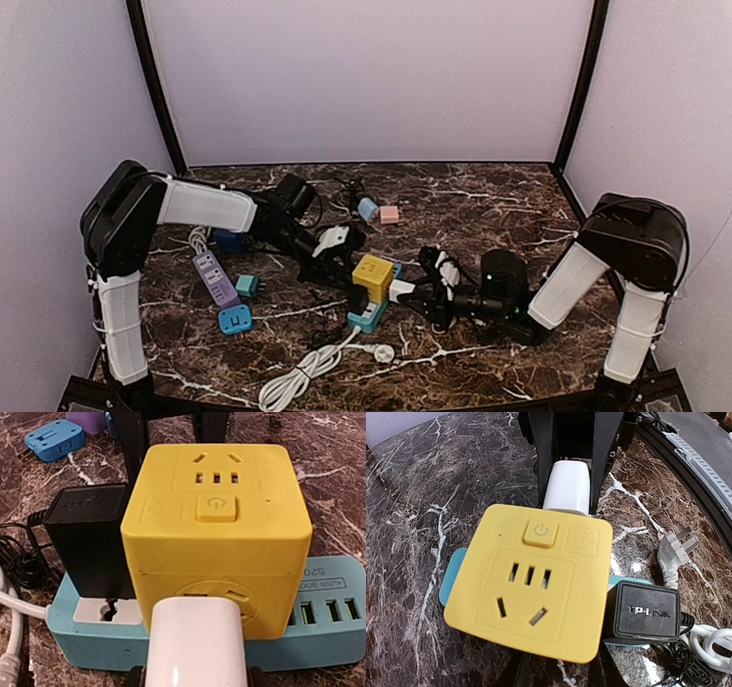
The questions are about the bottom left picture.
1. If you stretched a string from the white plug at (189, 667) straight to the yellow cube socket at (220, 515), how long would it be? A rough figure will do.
44 millimeters
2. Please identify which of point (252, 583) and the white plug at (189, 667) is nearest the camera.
the white plug at (189, 667)
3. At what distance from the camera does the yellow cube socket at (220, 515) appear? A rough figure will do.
99 millimeters
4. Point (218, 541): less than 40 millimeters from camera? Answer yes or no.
no
